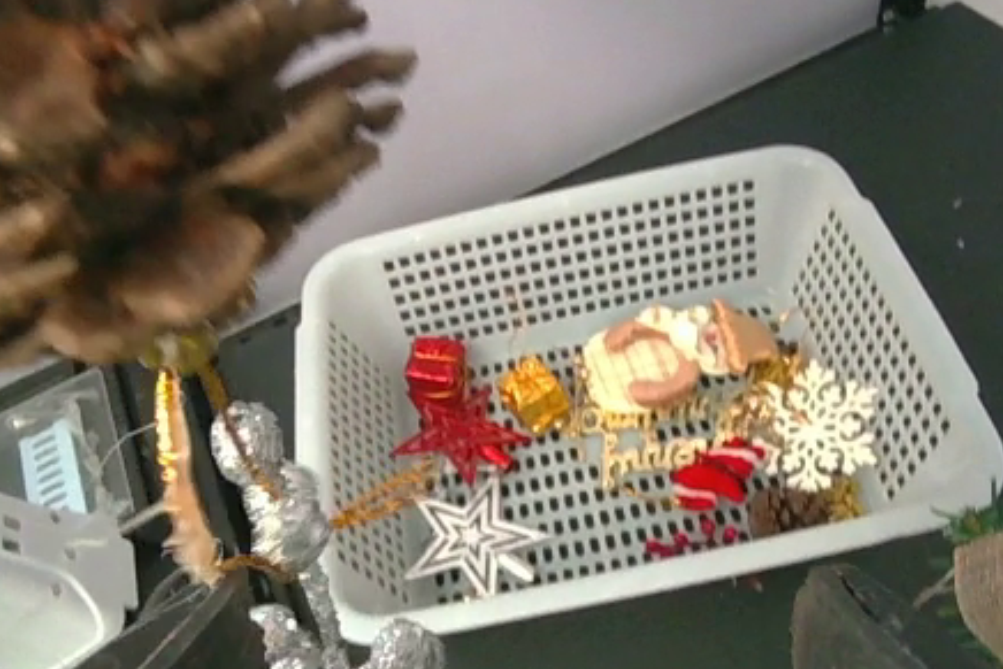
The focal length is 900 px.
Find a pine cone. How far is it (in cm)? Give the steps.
Pixel: (776, 511)
Edges: (750, 516), (824, 499)
Size in pixels = √((824 − 750)² + (516 − 499)²) = 76 px
Physical size ≈ 4.5 cm
Depth = focal length × physical size ÷ size in pixels = 900 × 4.5 ÷ 76 = 53.3 cm
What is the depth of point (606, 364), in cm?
60.1
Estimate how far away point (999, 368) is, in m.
0.573
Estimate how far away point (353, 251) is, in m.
0.587
